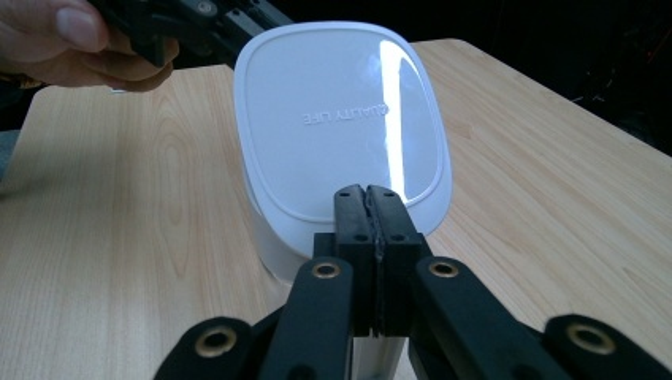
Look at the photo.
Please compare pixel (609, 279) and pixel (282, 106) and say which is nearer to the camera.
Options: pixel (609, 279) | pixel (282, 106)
pixel (282, 106)
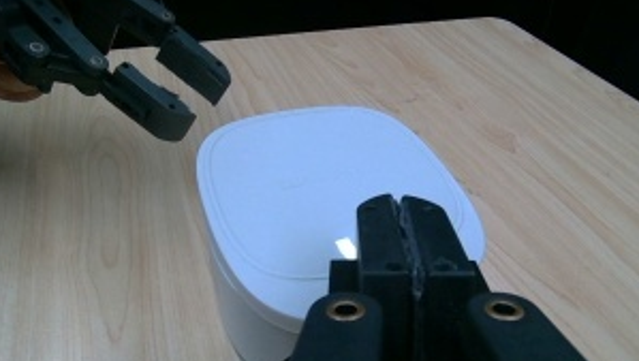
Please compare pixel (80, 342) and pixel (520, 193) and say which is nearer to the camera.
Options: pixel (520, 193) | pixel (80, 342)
pixel (80, 342)
